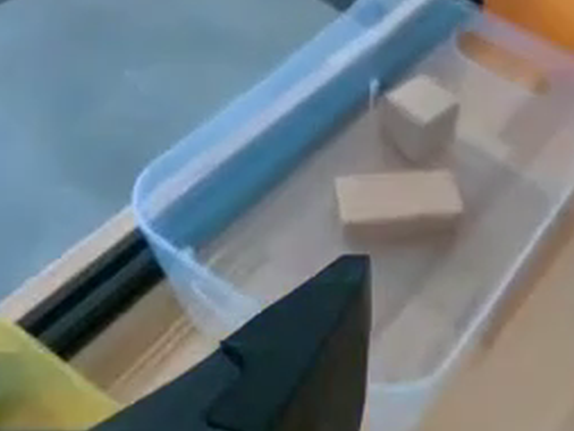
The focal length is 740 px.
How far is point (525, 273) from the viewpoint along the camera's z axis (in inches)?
13.88

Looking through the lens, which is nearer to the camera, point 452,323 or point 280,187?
point 452,323

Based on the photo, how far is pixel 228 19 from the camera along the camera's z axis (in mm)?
1730

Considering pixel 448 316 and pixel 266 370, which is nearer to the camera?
pixel 266 370

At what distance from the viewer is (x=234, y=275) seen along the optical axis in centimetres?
35.8

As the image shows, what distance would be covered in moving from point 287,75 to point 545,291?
0.529ft

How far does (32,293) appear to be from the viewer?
1.154ft

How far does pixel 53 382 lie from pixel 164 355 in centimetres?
6.4

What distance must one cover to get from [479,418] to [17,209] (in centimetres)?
125.5

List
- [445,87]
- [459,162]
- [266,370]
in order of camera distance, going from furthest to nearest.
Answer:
[445,87] > [459,162] > [266,370]

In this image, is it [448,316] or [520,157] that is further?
[520,157]

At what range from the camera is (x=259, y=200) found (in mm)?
380

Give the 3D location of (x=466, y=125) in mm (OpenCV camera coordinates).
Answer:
(102, -51, 408)

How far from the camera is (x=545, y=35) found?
0.420 meters

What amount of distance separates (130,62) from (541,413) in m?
1.471

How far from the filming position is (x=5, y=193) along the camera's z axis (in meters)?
1.454

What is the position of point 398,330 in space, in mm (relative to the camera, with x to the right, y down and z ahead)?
(51, 52, 337)

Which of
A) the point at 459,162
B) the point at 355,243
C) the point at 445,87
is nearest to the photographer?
the point at 355,243

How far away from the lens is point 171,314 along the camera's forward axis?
349 millimetres

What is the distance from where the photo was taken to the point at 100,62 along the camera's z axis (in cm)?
165.3

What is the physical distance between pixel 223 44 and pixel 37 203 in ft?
1.741

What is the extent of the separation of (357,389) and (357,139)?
0.319 meters

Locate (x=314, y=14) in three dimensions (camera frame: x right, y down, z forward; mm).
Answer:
(66, -477, 1740)
